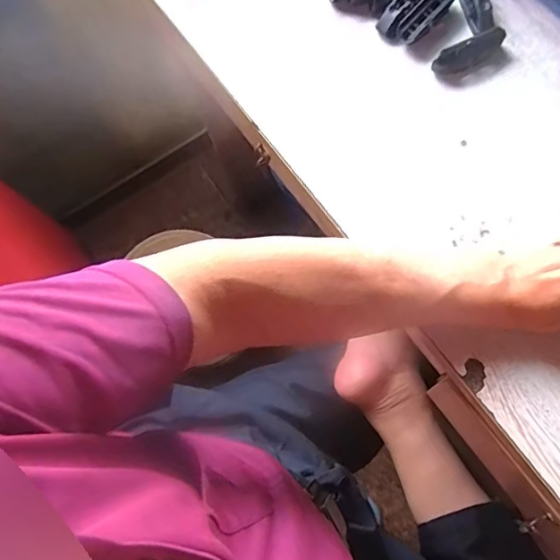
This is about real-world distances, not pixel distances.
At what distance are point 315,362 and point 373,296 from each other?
26.5 cm

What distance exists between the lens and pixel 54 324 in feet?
0.870

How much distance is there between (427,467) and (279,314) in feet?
1.087

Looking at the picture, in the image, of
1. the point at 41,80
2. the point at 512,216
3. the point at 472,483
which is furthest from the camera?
the point at 41,80

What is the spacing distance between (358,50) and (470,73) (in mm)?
110

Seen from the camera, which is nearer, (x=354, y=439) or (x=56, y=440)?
(x=56, y=440)

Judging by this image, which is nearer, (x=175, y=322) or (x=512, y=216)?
(x=175, y=322)

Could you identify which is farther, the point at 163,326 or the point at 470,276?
the point at 470,276

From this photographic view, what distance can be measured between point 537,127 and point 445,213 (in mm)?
121

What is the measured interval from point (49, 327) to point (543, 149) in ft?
1.382

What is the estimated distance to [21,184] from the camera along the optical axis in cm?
132.1

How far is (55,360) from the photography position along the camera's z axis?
24.9 cm

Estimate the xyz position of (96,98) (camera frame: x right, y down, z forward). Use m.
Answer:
(-0.410, -0.404, 1.233)

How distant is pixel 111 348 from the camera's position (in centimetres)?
27.6

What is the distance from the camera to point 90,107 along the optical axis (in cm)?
124.8

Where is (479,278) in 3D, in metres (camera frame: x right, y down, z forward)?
(0.149, -0.001, 0.363)

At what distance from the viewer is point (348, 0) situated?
0.500 meters

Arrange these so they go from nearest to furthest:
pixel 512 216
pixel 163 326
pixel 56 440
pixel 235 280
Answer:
pixel 56 440
pixel 163 326
pixel 235 280
pixel 512 216

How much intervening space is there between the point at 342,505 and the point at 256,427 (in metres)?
0.119

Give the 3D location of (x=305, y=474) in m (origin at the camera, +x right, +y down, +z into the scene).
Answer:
(0.026, 0.195, 0.484)

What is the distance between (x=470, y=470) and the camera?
54.3 cm

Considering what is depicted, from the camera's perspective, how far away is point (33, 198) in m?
1.345

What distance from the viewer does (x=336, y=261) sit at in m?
0.355
